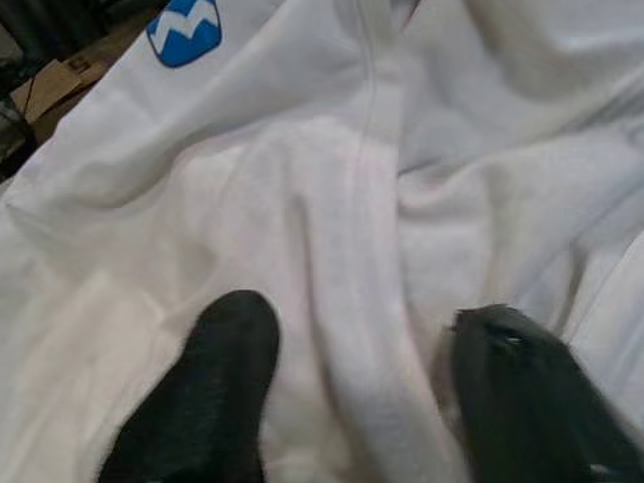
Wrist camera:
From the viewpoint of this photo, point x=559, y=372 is 72 mm away.
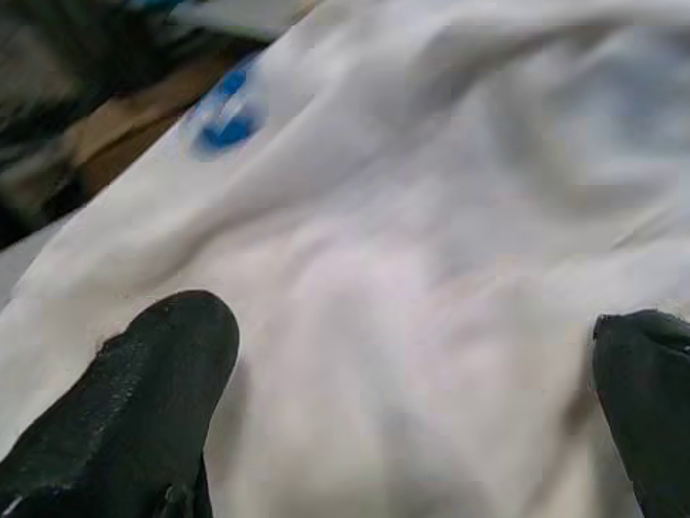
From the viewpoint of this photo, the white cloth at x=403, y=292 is 124 mm away.
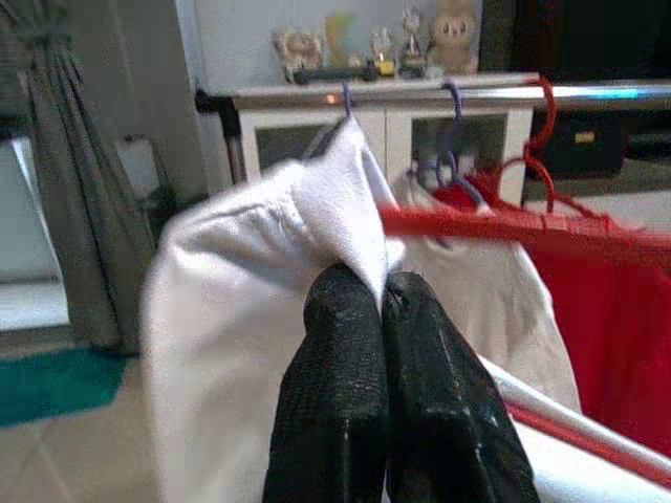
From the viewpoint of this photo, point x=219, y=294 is 109 mm away.
